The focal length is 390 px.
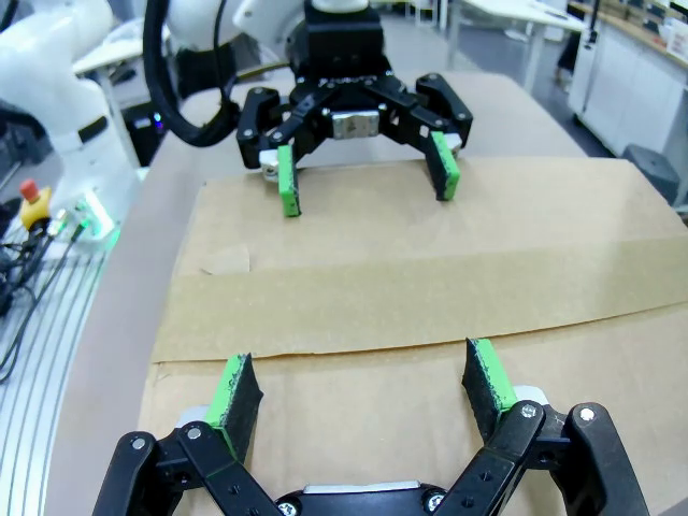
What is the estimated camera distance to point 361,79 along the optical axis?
25.2cm

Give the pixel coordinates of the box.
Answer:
(539, 246)

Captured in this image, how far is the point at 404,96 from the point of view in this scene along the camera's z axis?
0.246 meters

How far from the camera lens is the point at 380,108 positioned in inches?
9.81

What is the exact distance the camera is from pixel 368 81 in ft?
0.820
